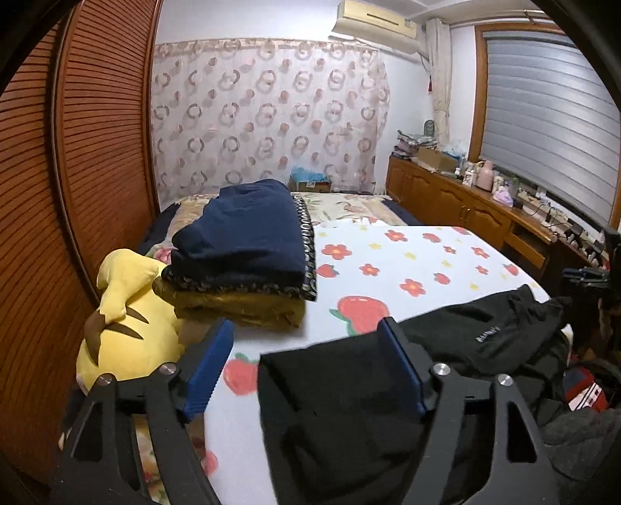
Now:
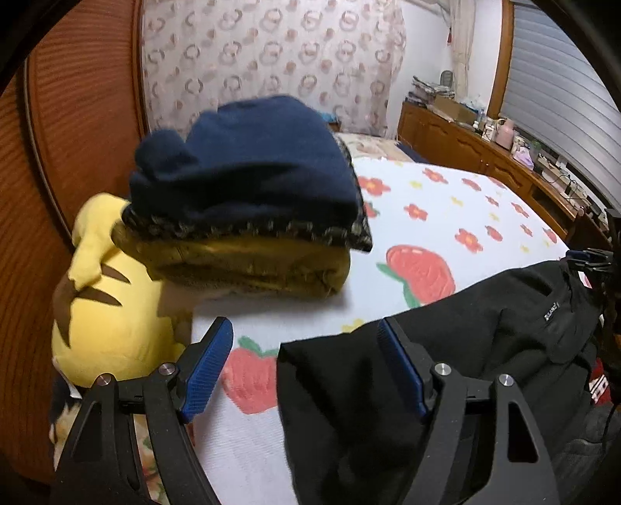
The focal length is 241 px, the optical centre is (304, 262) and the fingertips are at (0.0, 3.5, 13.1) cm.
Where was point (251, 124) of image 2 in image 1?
[244, 211]
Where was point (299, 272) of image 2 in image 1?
[272, 314]
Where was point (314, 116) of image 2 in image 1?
[288, 203]
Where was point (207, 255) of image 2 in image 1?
[217, 302]
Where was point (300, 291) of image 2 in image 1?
[273, 325]
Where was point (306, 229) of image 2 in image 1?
[274, 288]
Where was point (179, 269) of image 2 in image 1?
[199, 310]
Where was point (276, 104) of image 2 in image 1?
[264, 191]
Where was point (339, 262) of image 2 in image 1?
[296, 308]
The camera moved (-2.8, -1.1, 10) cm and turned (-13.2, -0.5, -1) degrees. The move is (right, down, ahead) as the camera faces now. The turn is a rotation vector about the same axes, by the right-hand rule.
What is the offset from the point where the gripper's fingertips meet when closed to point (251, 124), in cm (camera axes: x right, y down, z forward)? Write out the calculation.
Same point in image 1: (244, 211)
Lens distortion: too large to triangulate
Depth by eye: about 18.0 cm
Right of the camera: about -4.6 cm
Down from the camera: about -11.8 cm
From the fingertips = (right, down, depth) - fingertips = (-4.6, -11.8, 18.0) - (0.0, 3.5, 13.1) = (-4.6, -15.3, 4.9) cm
Between the fingers? no
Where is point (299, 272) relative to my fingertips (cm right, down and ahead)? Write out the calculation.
Same point in image 1: (272, 314)
Lens distortion: small
Without the rotation = (272, 314) rotated by (13.2, 0.5, 1) degrees = (274, 257)
Parallax in x = 274 - 299 = -25 px
Pixels from centre = 274 - 304 = -30 px
Depth = (focal length * move right - pixels from centre * move ahead) / parallax = (241 * (-2.8) - (-30) * 10) / (-25) = (-674.8 - (-300)) / (-25) = -374.8 / (-25) = 15.0 cm
Right of the camera = (x - centre x) * depth / focal length = (299 - 304) * 15.0 / 241 = -0.3 cm
Down from the camera = (y - centre y) * depth / focal length = (272 - 262) * 15.0 / 241 = 0.6 cm
From the fingertips = (right, down, depth) - fingertips = (-0.3, 0.6, 15.0) - (0.0, 3.5, 13.1) = (-0.3, -2.9, 1.9) cm
Between the fingers? no
